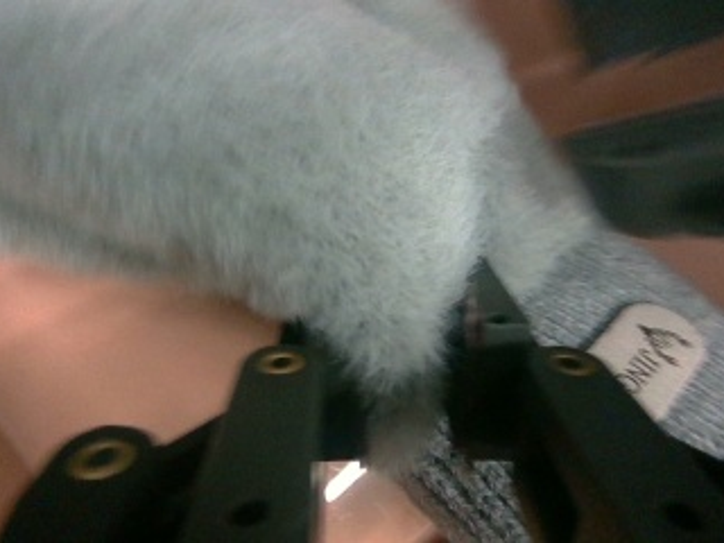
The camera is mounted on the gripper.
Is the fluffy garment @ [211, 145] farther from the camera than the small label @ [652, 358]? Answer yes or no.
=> no
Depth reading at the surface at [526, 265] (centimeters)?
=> about 12.0 centimeters
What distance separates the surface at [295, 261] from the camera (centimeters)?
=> about 8.9 centimeters
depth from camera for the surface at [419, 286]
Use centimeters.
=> about 8.9 centimeters
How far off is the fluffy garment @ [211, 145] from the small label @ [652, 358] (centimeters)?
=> about 10.8 centimeters
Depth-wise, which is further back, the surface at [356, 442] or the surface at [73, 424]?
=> the surface at [73, 424]
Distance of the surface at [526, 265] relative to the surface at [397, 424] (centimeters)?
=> about 5.4 centimeters
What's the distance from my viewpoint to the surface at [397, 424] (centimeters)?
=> about 8.9 centimeters
